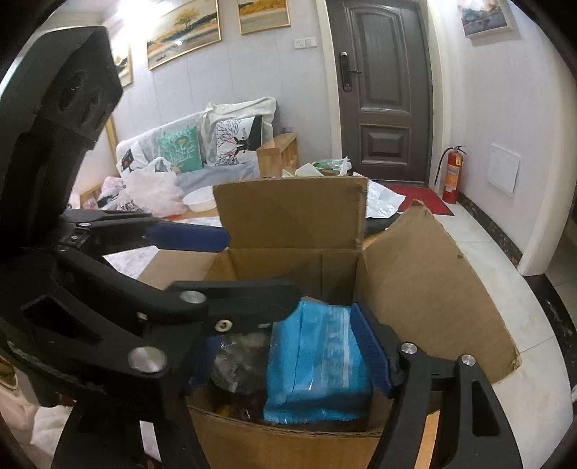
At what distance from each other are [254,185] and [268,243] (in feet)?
0.192

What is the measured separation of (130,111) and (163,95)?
48.5 cm

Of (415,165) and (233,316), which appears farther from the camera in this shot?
(415,165)

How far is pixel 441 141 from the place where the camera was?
1437 mm

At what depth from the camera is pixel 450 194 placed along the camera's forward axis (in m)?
1.471

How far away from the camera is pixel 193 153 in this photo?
60.86 inches

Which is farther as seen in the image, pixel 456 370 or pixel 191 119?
pixel 191 119

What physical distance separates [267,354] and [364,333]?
3.92 inches

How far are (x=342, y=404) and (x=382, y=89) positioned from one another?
6.980 feet

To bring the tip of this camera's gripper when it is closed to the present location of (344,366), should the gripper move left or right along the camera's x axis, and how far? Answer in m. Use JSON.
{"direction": "right", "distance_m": 0.036}

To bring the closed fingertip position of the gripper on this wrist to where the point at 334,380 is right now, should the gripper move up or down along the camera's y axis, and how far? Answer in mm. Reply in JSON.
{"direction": "down", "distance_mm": 46}

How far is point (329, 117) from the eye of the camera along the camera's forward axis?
4.943ft

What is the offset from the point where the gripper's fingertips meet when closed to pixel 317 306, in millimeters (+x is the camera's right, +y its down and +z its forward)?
(20, 6, 24)

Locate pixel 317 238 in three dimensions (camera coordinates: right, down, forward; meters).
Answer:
(0.027, -0.007, 0.199)

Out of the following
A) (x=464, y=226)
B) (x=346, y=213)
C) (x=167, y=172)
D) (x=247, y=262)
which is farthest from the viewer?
(x=464, y=226)

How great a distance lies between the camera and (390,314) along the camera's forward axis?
128 mm

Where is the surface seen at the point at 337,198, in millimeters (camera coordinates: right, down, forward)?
(40, -38, 174)

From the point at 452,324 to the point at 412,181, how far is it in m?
2.250

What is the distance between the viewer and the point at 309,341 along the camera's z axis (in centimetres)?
13.3

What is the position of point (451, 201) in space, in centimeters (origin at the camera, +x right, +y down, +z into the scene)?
(141.1, -38.2, 149.9)

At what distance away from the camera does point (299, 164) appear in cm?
175.3

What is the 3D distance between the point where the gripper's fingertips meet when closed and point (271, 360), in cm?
4.1

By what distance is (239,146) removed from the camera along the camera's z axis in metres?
1.472

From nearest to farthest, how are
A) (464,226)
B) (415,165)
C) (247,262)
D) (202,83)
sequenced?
(247,262) → (464,226) → (202,83) → (415,165)

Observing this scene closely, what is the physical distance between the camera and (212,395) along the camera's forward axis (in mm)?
168

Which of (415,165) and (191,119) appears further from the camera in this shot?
(415,165)

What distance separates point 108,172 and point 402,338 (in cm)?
272.0
